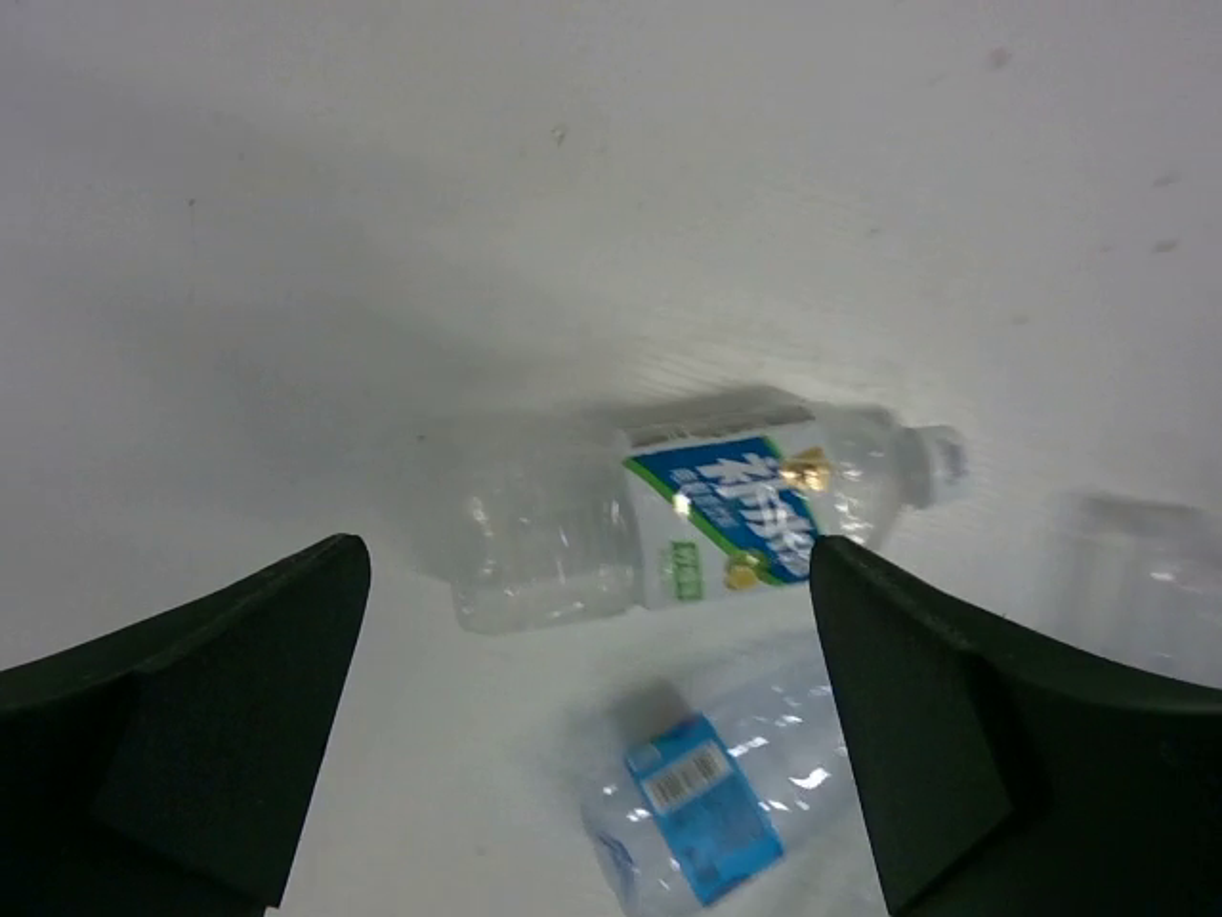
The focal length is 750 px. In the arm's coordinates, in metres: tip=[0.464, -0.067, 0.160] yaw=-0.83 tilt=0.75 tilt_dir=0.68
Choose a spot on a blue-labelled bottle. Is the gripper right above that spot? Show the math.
Blue-labelled bottle: at (716, 805)
Where the gripper would land: (581, 454)
Gap right in the picture ≈ 0.046 m
Gap up in the picture ≈ -0.118 m
Picture right, in the arm's axes = (cos(yaw), sin(yaw)) = (cos(-0.83), sin(-0.83)) = (0.675, -0.738)
Picture up, in the arm's axes = (-sin(yaw), cos(yaw)) = (0.738, 0.675)
Move = gap right × picture right + gap up × picture up = 0.046 × (0.675, -0.738) + (-0.118) × (0.738, 0.675) = (-0.056, -0.114) m
New position = tip + move = (0.464, -0.067) + (-0.056, -0.114) = (0.408, -0.181) m
Length of the move = √((-0.056)² + (-0.114)²) = 0.127 m
Lined up (within 0.02 m)? 0.127 ≥ 0.02, so no
